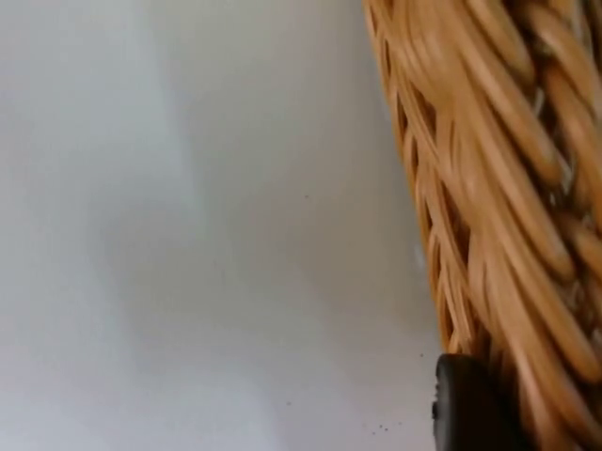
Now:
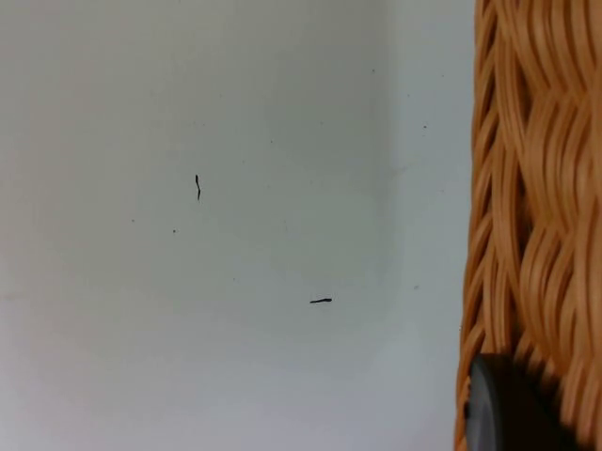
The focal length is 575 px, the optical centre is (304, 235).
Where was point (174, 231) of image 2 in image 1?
out of view
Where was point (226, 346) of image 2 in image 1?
out of view
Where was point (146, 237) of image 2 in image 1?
out of view
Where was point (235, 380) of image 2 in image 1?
out of view
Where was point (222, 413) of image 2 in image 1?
out of view
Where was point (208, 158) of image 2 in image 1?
out of view
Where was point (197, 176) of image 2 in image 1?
out of view
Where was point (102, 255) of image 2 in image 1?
out of view
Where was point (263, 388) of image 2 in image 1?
out of view
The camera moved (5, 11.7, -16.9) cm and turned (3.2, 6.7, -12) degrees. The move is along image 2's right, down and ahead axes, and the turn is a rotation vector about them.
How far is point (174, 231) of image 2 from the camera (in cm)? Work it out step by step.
Same point in image 1: out of view, so can't triangulate
Depth ~ 31.3 cm
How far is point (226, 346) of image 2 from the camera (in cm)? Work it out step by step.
Same point in image 1: out of view, so can't triangulate
Depth ~ 33.1 cm
